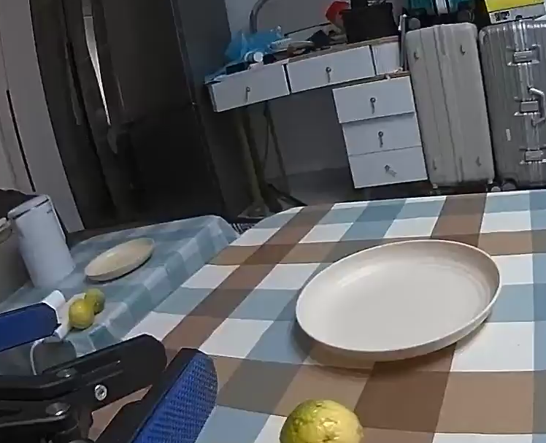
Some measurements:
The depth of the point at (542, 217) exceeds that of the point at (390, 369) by 0.5 ft.
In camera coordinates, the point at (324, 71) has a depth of 6.3 ft.
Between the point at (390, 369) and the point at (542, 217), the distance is 1.1 ft.
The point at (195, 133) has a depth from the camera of 7.4 ft.
